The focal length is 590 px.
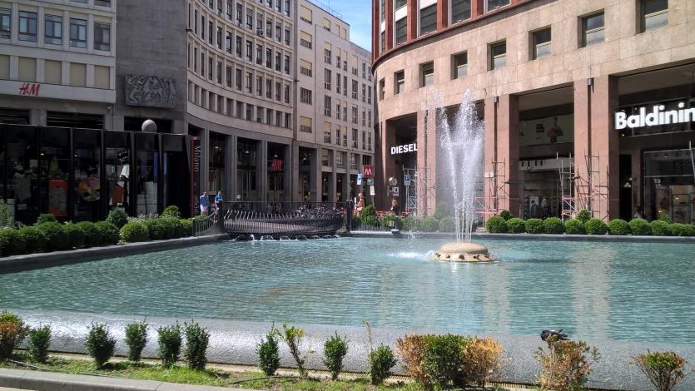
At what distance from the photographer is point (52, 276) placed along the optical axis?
43.6ft

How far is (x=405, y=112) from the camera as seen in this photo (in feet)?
128

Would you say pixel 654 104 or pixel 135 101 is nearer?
pixel 654 104

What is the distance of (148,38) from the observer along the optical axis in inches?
1714

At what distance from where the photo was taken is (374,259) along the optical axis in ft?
55.7

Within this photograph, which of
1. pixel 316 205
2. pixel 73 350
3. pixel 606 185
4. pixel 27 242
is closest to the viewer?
pixel 73 350

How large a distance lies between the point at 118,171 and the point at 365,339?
26945 mm

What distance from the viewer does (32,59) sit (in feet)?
132

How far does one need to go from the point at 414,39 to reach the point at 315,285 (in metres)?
29.6

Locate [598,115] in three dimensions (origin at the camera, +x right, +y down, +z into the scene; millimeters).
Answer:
(11871, -3807, 27739)

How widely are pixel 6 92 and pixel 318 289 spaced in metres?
36.7

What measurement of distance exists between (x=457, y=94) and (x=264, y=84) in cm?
3194

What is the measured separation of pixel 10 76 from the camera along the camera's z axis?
130 ft

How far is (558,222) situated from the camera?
25.5 metres

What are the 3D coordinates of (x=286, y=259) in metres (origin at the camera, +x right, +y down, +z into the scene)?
(-1.74, 1.85, 16.93)

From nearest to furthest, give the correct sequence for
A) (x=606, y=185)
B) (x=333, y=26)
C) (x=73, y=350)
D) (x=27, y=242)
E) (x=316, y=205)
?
(x=73, y=350)
(x=27, y=242)
(x=606, y=185)
(x=316, y=205)
(x=333, y=26)

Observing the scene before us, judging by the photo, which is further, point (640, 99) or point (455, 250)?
point (640, 99)

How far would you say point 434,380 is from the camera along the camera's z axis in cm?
508

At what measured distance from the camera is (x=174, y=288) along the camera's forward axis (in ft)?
37.7

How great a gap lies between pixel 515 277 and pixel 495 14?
23251 millimetres

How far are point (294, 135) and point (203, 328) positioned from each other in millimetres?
62691

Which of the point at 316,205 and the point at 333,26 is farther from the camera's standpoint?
the point at 333,26

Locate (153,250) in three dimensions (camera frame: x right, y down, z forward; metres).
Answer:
(-6.40, 1.83, 19.54)
